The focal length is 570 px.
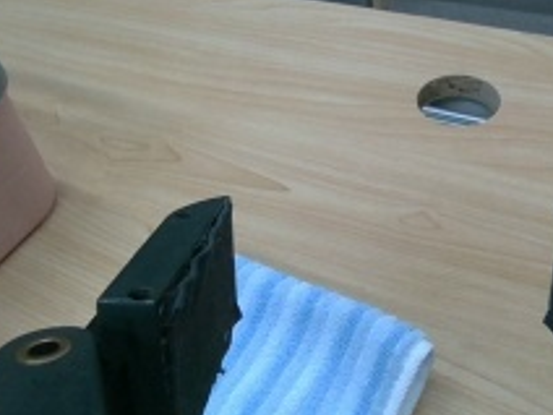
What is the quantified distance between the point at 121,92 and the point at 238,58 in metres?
0.082

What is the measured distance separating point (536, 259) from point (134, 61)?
1.003 ft

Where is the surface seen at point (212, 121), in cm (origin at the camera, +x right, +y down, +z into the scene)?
(-3.8, -5.3, 35.5)

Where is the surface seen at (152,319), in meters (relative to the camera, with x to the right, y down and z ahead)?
(-0.014, 0.013, 0.069)

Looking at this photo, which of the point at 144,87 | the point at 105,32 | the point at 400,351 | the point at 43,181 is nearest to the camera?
the point at 400,351

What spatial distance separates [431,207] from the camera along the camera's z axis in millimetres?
277

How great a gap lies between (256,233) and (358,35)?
0.184 metres

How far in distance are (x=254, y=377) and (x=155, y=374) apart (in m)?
0.150

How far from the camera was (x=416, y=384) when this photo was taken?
19.8 cm

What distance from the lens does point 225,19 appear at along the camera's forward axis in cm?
43.8

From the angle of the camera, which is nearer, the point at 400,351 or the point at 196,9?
the point at 400,351

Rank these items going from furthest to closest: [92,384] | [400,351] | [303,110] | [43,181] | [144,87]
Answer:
[144,87] > [303,110] > [43,181] > [400,351] > [92,384]

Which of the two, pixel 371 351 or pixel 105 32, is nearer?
pixel 371 351

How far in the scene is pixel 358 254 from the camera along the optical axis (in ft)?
0.873

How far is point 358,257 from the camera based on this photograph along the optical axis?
0.265 meters

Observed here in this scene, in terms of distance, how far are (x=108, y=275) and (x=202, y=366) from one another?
21.6 centimetres

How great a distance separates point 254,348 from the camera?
0.731ft

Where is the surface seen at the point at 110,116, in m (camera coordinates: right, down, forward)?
(-0.104, -0.058, 0.377)

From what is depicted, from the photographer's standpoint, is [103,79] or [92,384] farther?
[103,79]

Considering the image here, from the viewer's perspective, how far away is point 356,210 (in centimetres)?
28.6

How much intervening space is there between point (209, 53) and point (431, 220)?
0.708ft

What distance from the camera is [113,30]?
17.90 inches

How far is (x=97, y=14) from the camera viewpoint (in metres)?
0.477
